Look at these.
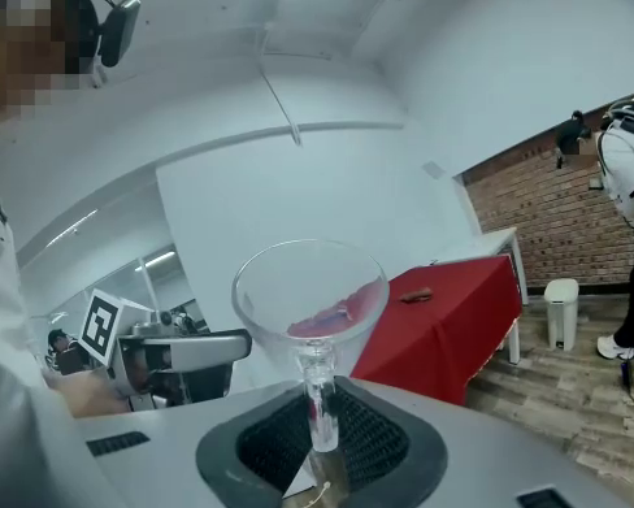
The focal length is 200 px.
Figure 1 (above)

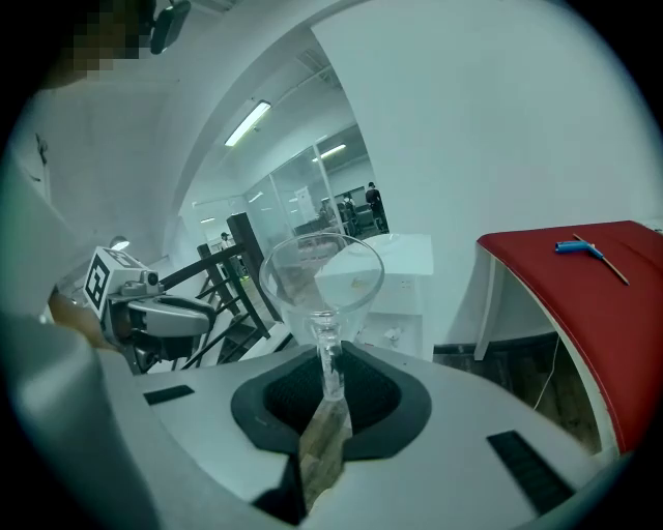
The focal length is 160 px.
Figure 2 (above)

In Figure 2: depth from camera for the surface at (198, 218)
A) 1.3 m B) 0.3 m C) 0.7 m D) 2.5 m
D
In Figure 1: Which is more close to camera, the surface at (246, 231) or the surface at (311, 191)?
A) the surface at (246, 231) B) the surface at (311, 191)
A
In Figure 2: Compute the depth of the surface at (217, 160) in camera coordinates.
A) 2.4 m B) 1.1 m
A
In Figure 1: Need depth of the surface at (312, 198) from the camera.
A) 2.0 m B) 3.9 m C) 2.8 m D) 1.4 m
D
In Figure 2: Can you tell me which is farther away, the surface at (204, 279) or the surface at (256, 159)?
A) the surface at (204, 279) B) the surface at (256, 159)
B
